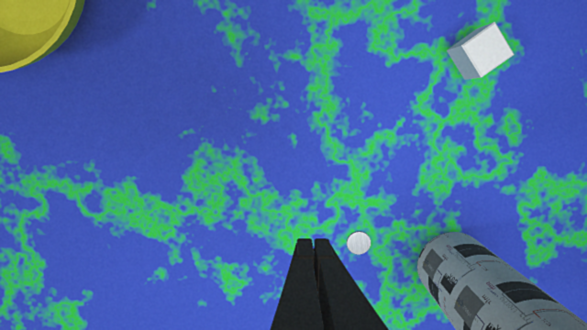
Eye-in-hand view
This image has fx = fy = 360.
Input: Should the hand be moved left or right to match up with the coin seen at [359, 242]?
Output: right
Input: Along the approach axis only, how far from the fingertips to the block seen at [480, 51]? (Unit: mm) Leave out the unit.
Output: 103
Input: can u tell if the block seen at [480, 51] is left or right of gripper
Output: right
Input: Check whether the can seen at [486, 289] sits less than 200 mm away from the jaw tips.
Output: yes
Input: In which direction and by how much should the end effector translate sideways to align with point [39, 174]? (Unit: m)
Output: 0.197 to the left
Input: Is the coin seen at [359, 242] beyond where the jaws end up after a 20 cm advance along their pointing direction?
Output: no
